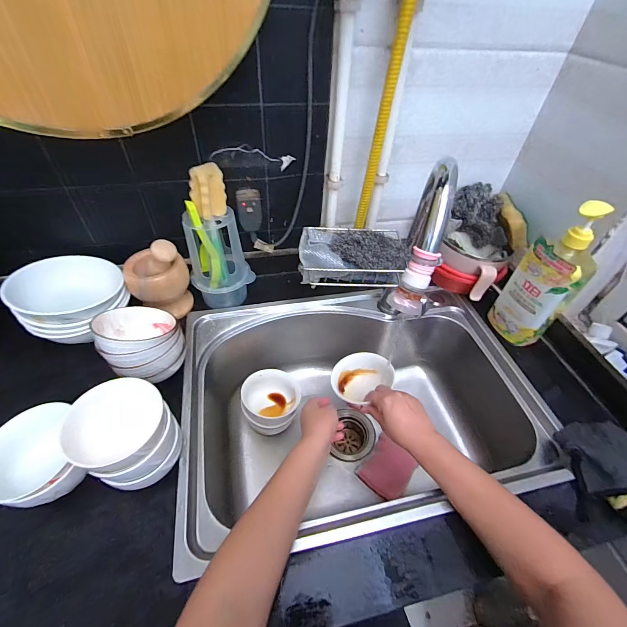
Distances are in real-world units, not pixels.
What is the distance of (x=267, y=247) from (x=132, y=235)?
10.05 inches

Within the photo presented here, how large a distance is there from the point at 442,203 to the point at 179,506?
477 mm

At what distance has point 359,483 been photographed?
619 mm

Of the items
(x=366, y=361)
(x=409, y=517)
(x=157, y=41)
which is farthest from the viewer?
(x=366, y=361)

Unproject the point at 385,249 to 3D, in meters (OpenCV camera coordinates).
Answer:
(0.120, -0.107, 0.538)

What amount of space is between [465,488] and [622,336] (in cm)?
49.6

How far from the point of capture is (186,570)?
36.8cm

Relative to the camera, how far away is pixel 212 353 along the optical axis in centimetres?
59.0

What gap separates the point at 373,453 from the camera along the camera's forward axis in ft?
2.14

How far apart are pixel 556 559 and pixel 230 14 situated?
667 mm

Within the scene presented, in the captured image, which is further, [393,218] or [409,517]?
[393,218]

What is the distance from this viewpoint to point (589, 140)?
54.5cm

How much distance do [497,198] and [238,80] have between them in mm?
520

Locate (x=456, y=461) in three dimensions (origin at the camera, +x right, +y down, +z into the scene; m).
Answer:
(0.188, 0.193, 0.423)

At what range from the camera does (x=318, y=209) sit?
65.5cm

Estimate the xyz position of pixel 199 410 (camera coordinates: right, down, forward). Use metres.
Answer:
(-0.181, 0.154, 0.515)

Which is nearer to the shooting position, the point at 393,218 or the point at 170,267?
the point at 170,267

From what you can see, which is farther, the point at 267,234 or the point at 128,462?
the point at 267,234

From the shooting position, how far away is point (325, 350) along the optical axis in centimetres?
75.7

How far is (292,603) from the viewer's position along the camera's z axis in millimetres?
358

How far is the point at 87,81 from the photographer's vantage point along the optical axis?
33.9 centimetres

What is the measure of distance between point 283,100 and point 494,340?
0.56 meters

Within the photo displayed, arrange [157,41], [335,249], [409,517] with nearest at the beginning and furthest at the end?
[157,41]
[409,517]
[335,249]
